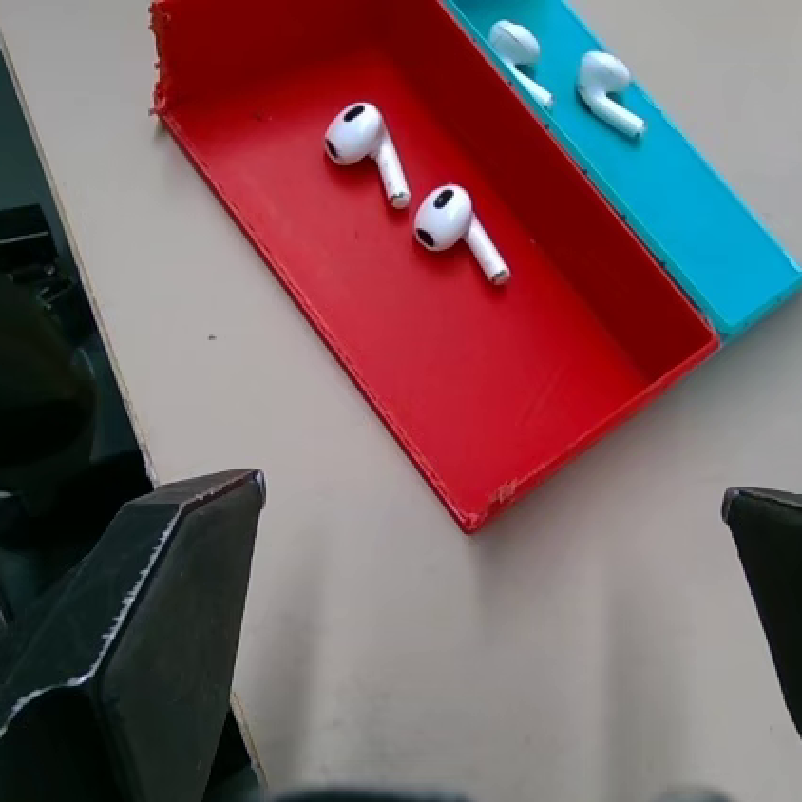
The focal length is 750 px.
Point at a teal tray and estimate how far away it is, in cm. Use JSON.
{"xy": [696, 227], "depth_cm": 23.9}
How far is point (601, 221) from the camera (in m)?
0.197
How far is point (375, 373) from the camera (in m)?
0.195
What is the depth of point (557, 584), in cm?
18.7
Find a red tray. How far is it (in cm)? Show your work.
Location: (495, 384)
Edges: (286, 286), (526, 109)
Size in pixels = sqrt((526 - 286)^2 + (286 - 109)^2) = 298 px
Physical size: about 8.0 cm
Distance = focal length * physical size / size in pixels = 750 * 8.0 / 298 = 20.1 cm
